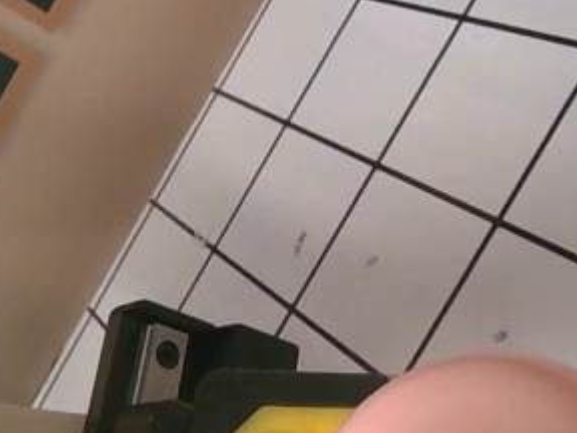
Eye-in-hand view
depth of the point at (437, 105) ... 0.461 m
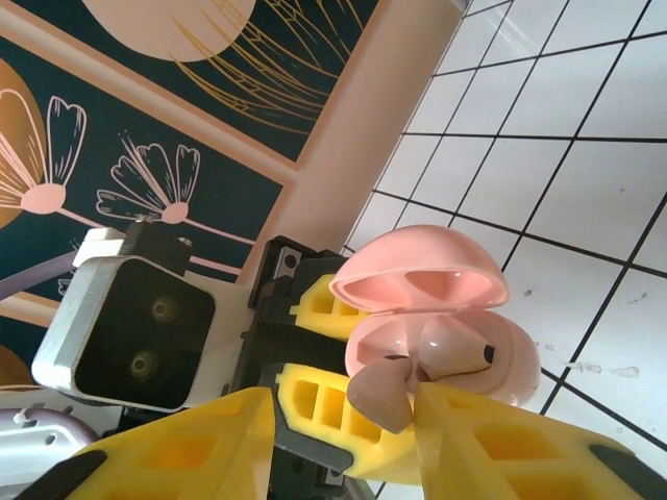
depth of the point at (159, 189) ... 0.615 m
